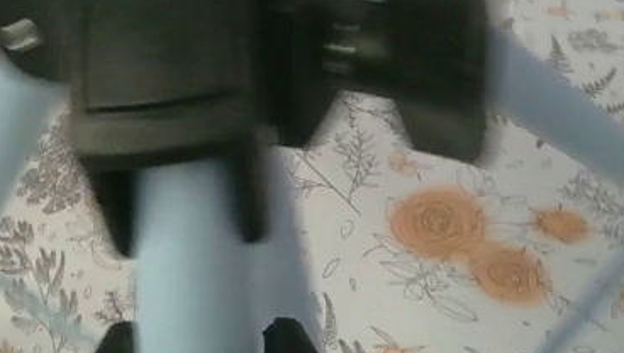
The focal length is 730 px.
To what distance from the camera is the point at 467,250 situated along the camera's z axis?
0.363m

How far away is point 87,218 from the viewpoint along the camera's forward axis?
398 mm

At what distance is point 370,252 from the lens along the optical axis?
366 millimetres

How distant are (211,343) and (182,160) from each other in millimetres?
21

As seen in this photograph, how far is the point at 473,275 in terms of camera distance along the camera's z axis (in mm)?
353

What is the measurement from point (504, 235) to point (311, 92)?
0.907 ft

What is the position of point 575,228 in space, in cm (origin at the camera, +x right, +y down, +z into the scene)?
(12.1, 2.3, 36.6)

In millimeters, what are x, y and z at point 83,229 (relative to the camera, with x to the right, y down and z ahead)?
(-126, 30, 393)

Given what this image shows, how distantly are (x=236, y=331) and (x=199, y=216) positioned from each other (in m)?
0.014

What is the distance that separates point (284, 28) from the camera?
101mm

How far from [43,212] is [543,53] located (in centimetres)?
31.0

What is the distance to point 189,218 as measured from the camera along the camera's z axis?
0.276 feet

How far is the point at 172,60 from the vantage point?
0.085m

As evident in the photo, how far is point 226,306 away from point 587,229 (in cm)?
31.2

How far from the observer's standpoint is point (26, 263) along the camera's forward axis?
1.248ft

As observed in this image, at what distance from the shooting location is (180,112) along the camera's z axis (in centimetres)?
8.2

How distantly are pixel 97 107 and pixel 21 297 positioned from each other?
1.044ft

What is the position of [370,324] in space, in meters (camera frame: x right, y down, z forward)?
(0.024, 0.065, 0.340)
